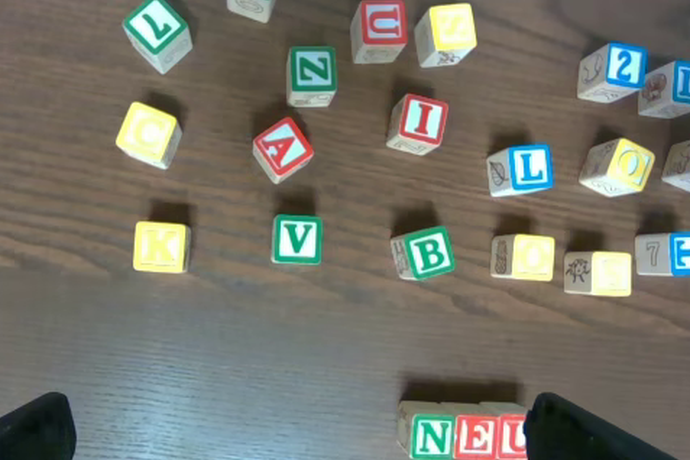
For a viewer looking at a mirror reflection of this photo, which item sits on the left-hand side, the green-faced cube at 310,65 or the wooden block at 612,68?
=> the wooden block
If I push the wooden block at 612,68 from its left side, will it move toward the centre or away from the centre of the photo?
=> away from the centre
